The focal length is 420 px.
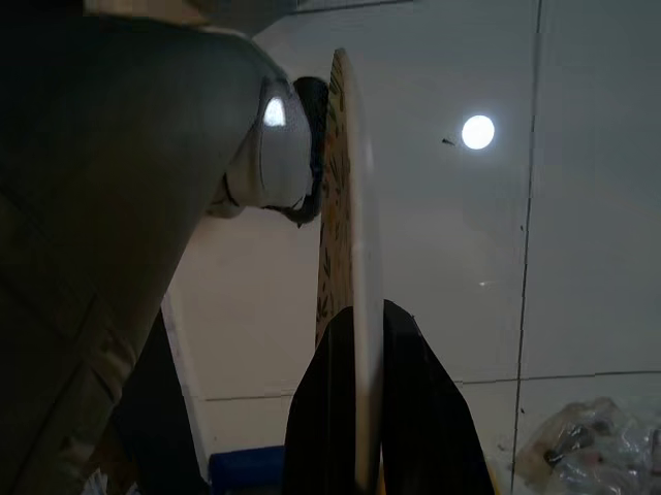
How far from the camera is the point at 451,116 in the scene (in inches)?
22.82

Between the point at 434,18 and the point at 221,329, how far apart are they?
21.52 inches

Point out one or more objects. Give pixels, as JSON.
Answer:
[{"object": "flat packet", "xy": [349, 205]}]

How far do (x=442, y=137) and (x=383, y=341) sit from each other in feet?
1.818

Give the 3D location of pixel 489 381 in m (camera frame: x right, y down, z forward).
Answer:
(0.263, 0.230, 0.688)

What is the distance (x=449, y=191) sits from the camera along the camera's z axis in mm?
611

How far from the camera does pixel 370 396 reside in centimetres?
7.3

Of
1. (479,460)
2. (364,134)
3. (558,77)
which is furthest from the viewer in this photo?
(558,77)

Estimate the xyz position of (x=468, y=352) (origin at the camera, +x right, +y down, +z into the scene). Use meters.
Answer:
(0.225, 0.179, 0.677)

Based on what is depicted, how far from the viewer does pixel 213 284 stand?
2.124 feet

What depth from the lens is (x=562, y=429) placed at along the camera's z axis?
70.3 cm

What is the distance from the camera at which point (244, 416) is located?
0.717 m

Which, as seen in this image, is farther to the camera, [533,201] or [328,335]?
[533,201]

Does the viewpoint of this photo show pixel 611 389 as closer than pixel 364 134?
No

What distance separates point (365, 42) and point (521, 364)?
549mm

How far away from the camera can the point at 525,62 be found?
56.3 centimetres

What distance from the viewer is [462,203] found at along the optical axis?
0.616 m

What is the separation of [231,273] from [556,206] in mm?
499
